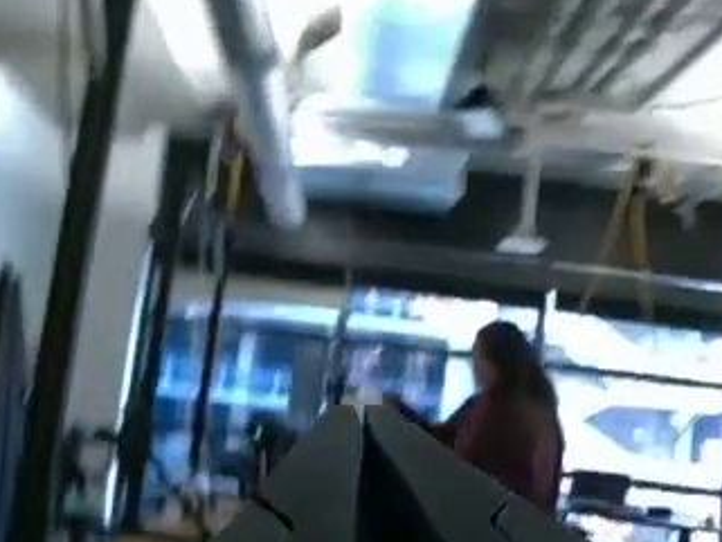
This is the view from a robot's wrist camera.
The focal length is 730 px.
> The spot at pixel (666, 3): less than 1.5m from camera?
no
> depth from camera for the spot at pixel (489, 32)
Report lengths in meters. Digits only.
3.091
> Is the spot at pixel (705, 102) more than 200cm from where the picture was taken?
yes
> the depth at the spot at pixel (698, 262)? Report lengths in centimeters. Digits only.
430.2
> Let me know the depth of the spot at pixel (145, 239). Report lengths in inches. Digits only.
132.8
